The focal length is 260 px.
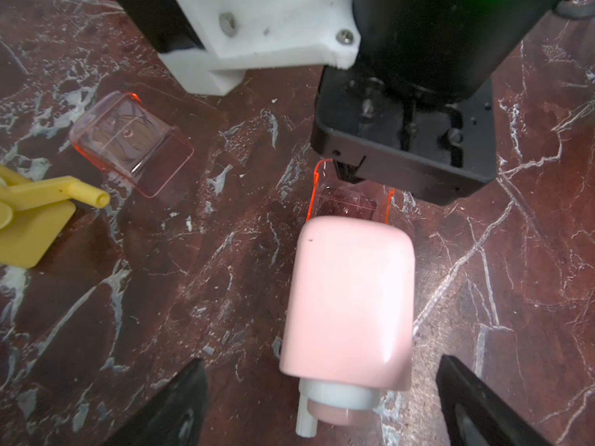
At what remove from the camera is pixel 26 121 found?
235 mm

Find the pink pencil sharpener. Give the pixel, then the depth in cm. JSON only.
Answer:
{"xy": [350, 301], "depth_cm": 10.7}

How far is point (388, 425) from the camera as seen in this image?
15.8cm

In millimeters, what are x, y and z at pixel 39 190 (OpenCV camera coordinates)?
(-142, -17, 162)

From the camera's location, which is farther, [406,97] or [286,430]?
[286,430]

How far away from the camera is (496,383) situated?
0.162m

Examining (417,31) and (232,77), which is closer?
(417,31)

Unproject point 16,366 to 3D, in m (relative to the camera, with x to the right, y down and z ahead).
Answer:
(-0.167, 0.080, 0.177)

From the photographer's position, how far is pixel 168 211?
20.6cm

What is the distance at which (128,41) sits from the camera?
0.263m

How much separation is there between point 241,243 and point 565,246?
252mm

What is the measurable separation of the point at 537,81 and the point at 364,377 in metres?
0.323

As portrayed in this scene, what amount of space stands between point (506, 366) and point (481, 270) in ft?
0.197

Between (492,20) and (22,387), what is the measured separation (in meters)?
0.275

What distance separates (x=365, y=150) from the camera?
0.279ft

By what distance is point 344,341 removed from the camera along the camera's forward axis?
102 mm

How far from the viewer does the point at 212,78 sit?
0.396 ft

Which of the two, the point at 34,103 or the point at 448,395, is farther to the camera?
the point at 34,103
